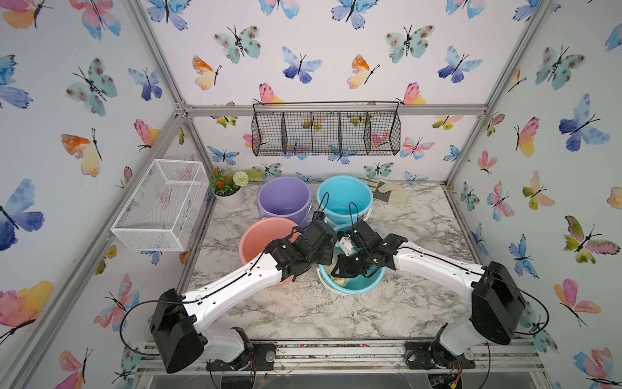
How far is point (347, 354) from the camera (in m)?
0.768
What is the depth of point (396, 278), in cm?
92.1
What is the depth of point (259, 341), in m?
0.789
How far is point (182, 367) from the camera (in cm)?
44.1
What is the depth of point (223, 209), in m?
1.128
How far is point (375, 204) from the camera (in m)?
1.148
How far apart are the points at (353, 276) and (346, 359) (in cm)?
26.8
